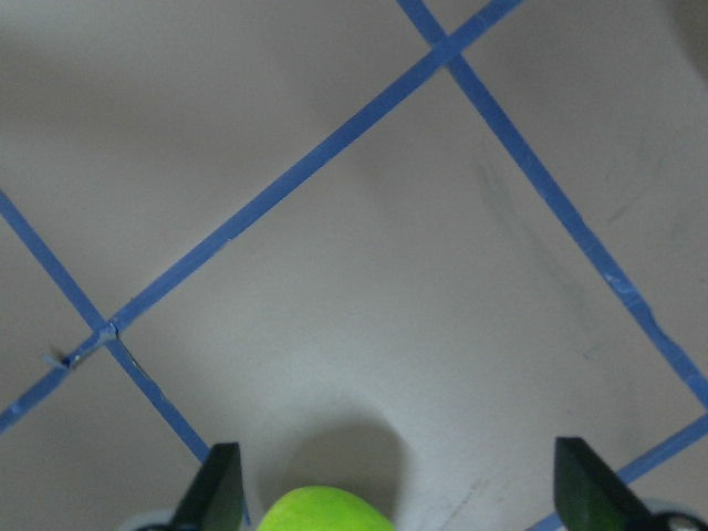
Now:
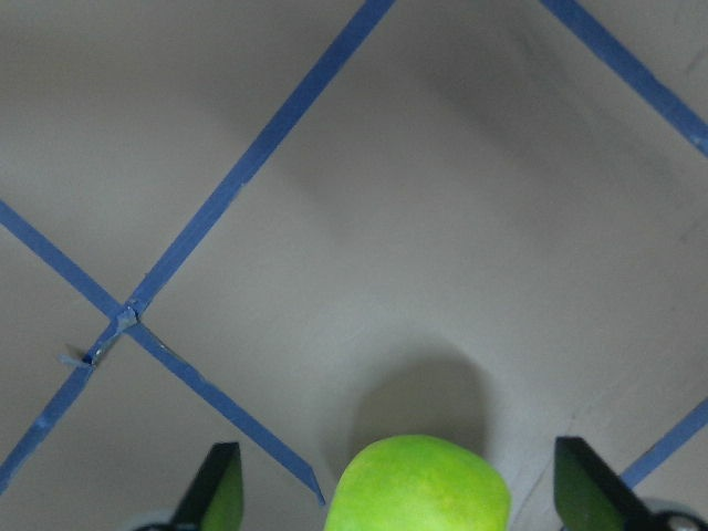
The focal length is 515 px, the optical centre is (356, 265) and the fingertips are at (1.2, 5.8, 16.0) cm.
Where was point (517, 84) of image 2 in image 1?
[470, 205]
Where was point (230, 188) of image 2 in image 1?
[218, 241]
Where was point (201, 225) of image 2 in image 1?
[188, 266]
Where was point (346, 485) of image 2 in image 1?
[266, 527]
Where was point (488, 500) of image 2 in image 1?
out of view
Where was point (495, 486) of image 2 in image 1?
out of view
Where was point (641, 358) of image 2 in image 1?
[536, 446]
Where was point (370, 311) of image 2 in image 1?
[316, 366]
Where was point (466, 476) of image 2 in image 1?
[371, 528]
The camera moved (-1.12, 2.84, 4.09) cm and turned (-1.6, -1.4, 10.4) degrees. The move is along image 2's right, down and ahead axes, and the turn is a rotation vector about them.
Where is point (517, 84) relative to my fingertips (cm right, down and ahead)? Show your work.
Match in image 1: (470, 205)
Lens distortion: small
With the camera's turn undone = (470, 205) rotated by (1.6, 1.4, -10.4) degrees = (470, 169)
Shift in y = 169 − 84 = 85 px
Pixels from centre = 169 − 265 = -96 px
Depth = (focal length × move down − pixels from centre × move ahead) / shift = (515 × 2.84 − (-96) × 4.09) / 85 = (1462.6 − (-392.64)) / 85 = 1855.24 / 85 = 21.8 cm
Right of the camera = (x − centre x) × depth / focal length = (517 − 356) × 21.8 / 515 = 6.8 cm
Down from the camera = (y − centre y) × depth / focal length = (84 − 265) × 21.8 / 515 = -7.7 cm
From the fingertips = (right, down, depth) − fingertips = (6.8, -7.7, 21.8) − (1.2, 5.8, 16.0) = (5.6, -13.5, 5.8) cm
Between the fingers? no
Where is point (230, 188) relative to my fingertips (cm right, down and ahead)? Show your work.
Match in image 1: (218, 241)
Lens distortion: small
With the camera's turn undone = (218, 241) rotated by (1.6, 1.4, -10.4) degrees = (228, 251)
Shift in y = 251 − 188 = 63 px
Pixels from centre = 251 − 265 = -14 px
Depth = (focal length × move down − pixels from centre × move ahead) / shift = (515 × 2.84 − (-14) × 4.09) / 63 = (1462.6 − (-57.26)) / 63 = 1519.86 / 63 = 24.1 cm
Right of the camera = (x − centre x) × depth / focal length = (230 − 356) × 24.1 / 515 = -5.9 cm
Down from the camera = (y − centre y) × depth / focal length = (188 − 265) × 24.1 / 515 = -3.6 cm
From the fingertips = (right, down, depth) − fingertips = (-5.9, -3.6, 24.1) − (1.2, 5.8, 16.0) = (-7.1, -9.4, 8.1) cm
Between the fingers? no
